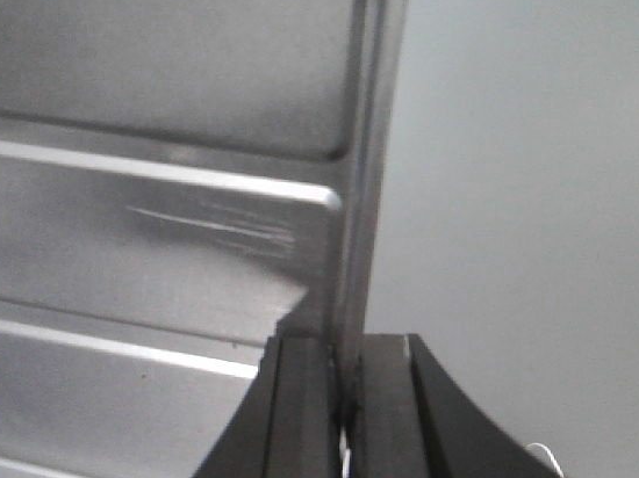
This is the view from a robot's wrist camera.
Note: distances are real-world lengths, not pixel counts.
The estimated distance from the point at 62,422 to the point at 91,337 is 29 millimeters.
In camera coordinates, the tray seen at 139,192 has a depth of 126 millimeters.
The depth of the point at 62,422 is 154 millimeters.
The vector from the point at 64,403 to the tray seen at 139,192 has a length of 63 millimeters.
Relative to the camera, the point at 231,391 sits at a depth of 141 millimeters.
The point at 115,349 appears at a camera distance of 142 millimeters.
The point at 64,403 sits 150 millimeters from the camera.
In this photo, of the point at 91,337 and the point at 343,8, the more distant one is the point at 91,337.
